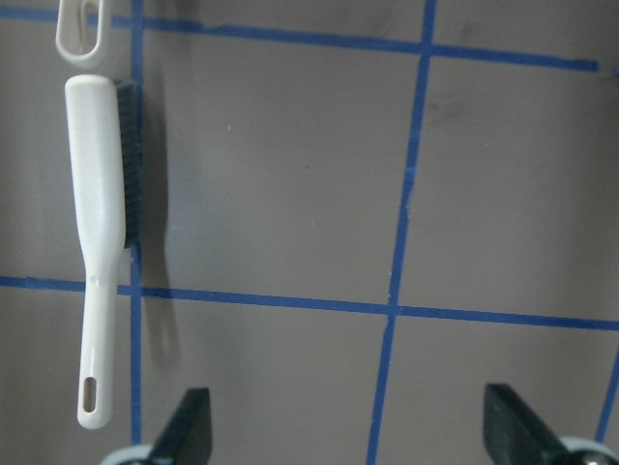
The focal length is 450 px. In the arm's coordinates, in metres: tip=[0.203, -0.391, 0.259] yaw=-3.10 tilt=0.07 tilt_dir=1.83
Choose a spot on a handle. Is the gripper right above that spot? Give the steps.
Handle: at (72, 44)
Going straight down, the gripper lands at: (321, 250)
Offset right in the picture ~ -0.206 m
Offset up in the picture ~ 0.184 m
Picture right, in the arm's axes = (cos(yaw), sin(yaw)) = (cos(-3.10), sin(-3.10)) = (-0.999, -0.042)
Picture up, in the arm's axes = (-sin(yaw), cos(yaw)) = (0.042, -0.999)
Move = offset right * picture right + offset up * picture up = -0.206 * (-0.999, -0.042) + 0.184 * (0.042, -0.999) = (0.214, -0.175) m
Target = tip + move = (0.203, -0.391) + (0.214, -0.175) = (0.417, -0.566) m
Length of the move = sqrt(0.214**2 + (-0.175)**2) = 0.276 m
Lined up (within 0.02 m)? 0.276 >= 0.02, so no
